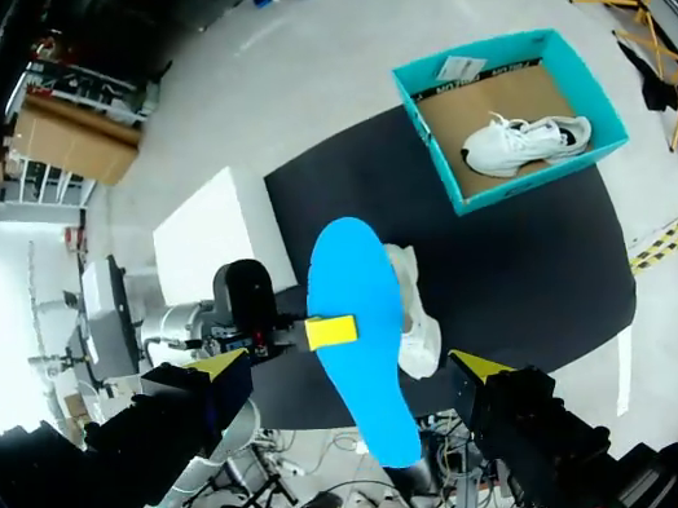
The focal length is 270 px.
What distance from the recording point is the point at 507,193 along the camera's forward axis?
0.43 meters

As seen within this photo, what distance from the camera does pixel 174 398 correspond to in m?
0.07

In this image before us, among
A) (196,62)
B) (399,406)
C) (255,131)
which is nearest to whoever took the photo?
(399,406)

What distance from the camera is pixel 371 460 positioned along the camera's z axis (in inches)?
53.63

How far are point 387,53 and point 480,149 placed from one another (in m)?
1.37

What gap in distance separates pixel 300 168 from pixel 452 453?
1435mm

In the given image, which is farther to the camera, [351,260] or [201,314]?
[201,314]

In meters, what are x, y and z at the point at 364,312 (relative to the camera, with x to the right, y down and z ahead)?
(0.020, 0.048, 0.221)

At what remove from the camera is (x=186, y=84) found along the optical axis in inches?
83.08

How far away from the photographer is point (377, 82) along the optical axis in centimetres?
138.1

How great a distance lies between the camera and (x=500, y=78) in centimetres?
46.7

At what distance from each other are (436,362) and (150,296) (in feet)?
8.70

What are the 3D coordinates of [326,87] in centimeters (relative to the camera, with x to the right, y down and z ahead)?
(-8.8, -105.8, 150.8)

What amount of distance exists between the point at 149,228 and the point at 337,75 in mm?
2183

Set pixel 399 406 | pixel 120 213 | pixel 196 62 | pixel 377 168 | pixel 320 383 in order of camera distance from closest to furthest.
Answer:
1. pixel 399 406
2. pixel 377 168
3. pixel 320 383
4. pixel 196 62
5. pixel 120 213

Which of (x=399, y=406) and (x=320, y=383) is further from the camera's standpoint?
(x=320, y=383)

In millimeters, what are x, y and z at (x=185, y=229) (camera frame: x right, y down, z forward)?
(-404, -66, 640)

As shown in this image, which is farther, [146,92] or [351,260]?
[146,92]

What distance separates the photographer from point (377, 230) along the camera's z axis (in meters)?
0.60

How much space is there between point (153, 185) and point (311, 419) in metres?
2.63

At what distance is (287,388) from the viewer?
68.7 centimetres

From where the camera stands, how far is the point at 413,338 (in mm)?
449

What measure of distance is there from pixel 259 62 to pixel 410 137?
1906 mm
